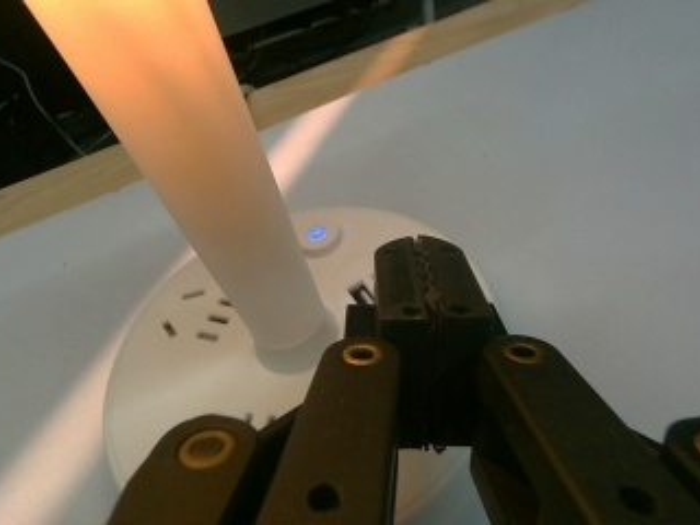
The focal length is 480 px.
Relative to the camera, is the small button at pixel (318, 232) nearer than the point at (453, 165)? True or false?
true
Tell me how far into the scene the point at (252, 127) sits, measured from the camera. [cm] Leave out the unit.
9.1
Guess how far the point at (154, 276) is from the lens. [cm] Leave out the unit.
21.7
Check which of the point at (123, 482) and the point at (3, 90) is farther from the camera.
point at (3, 90)
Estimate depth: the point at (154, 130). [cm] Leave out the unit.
7.8
